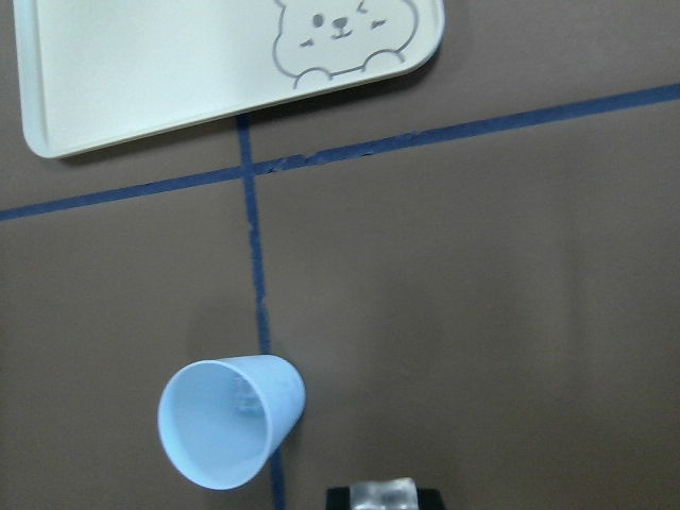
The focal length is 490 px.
What's the depth of pixel [190, 394] in this frame? 324mm
distance camera pixel [309, 303] 367mm
What's the camera's distance to pixel [104, 482]? 418mm
Would you say pixel [317, 106] or pixel [664, 54] is farther from the camera? pixel [317, 106]
Pixel [86, 233] is less than 880mm from camera, true? (yes/no) yes
At what distance from the camera does pixel [392, 381] appear? 346mm
